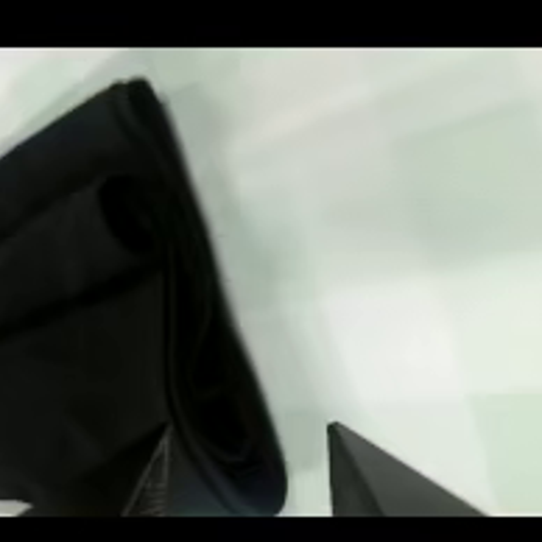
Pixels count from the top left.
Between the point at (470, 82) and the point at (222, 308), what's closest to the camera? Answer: I'd say the point at (470, 82).
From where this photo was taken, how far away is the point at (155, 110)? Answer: 9.1 inches from the camera.
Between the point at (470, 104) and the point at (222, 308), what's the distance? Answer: Straight line: 4.4 inches.
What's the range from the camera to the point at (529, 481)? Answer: Its depth is about 7.7 inches.
